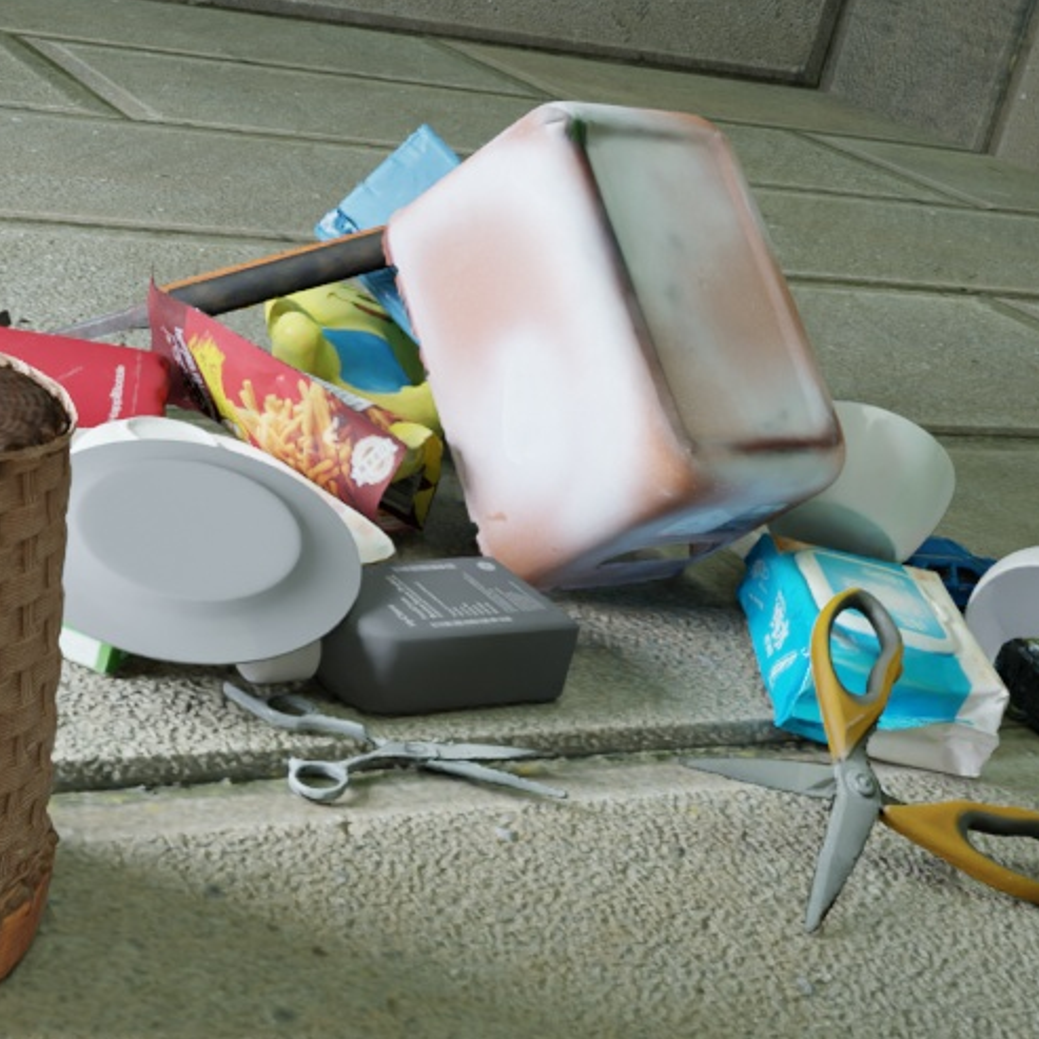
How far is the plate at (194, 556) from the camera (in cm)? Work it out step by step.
Edges: (64, 560), (361, 562)
Actual size parallel to the image plane ~ 14.8 cm
Apparent size = sqrt((361 - 64)**2 + (562 - 560)**2) = 297 px
Focal length ~ 1930 px
Depth = focal length * actual size / apparent size = 1930 * 14.8 / 297 = 96.2 cm
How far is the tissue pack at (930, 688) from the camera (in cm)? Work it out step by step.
Edges: (748, 631), (1005, 688)
Actual size parallel to the image plane ~ 14.8 cm
Apparent size = sqrt((1005 - 748)**2 + (688 - 631)**2) = 263 px
Depth = focal length * actual size / apparent size = 1930 * 14.8 / 263 = 108.6 cm
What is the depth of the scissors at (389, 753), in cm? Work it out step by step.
Edges: (220, 685), (535, 757)
Actual size parallel to the image plane ~ 15.4 cm
Apparent size = sqrt((535 - 220)**2 + (757 - 685)**2) = 323 px
Depth = focal length * actual size / apparent size = 1930 * 15.4 / 323 = 92.0 cm
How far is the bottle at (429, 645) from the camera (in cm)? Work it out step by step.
Edges: (321, 645), (577, 625)
Actual size parallel to the image plane ~ 13.1 cm
Apparent size = sqrt((577 - 321)**2 + (645 - 625)**2) = 257 px
Depth = focal length * actual size / apparent size = 1930 * 13.1 / 257 = 98.4 cm
